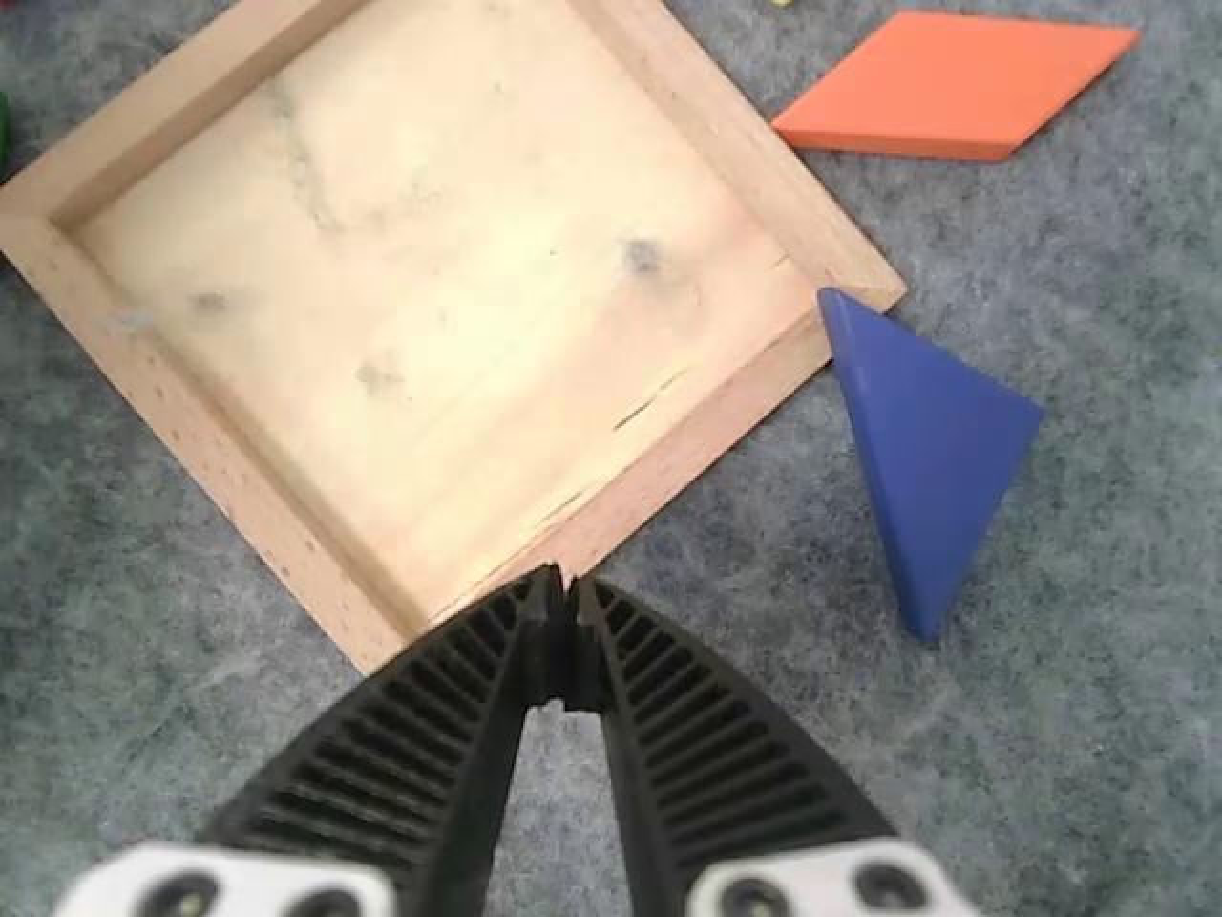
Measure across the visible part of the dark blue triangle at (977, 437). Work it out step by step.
Actual size ≈ 3.4 cm
Opposite edges: (863, 468), (1042, 420)
Apparent size = √((1042 - 863)² + (468 - 420)²) = 185 px
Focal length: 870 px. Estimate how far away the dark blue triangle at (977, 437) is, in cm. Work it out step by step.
Distance = focal length · actual size / apparent size = 870 · 3.4 / 185 = 16.0 cm
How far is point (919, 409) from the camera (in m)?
0.16
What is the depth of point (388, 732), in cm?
9.4
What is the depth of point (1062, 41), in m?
0.17
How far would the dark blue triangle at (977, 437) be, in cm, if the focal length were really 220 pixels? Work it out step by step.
Distance = focal length · actual size / apparent size = 220 · 3.4 / 185 = 4.0 cm
